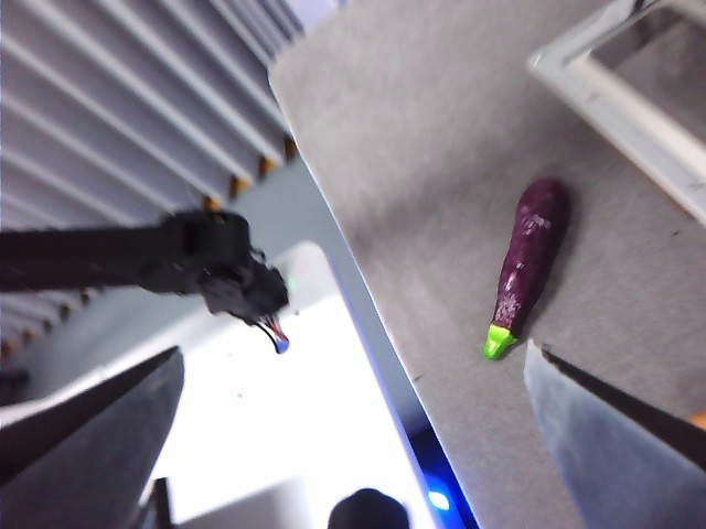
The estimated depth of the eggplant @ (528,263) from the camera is 16 in.
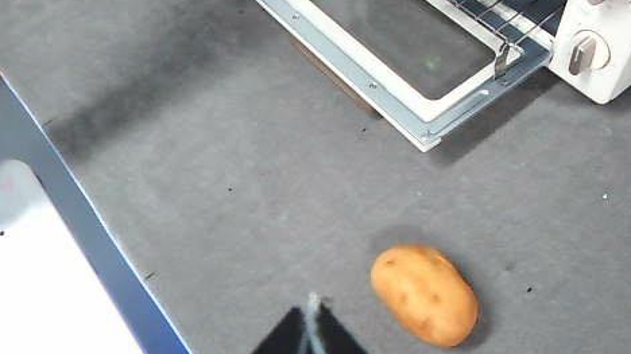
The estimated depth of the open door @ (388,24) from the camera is 26 in.
